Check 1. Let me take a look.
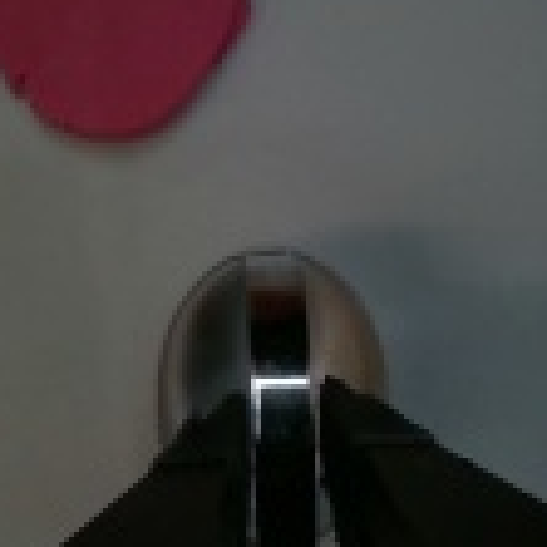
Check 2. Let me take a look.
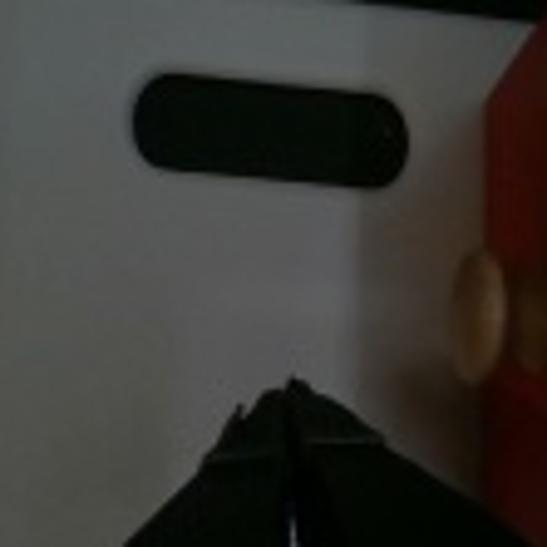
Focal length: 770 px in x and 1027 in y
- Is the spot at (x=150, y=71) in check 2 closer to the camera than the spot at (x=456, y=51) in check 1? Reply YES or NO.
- NO
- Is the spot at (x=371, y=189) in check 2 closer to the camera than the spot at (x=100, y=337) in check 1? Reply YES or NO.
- NO
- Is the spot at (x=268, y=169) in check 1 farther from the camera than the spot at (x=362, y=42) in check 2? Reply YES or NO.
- NO
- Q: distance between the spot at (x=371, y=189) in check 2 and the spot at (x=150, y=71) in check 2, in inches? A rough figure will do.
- About 3 inches
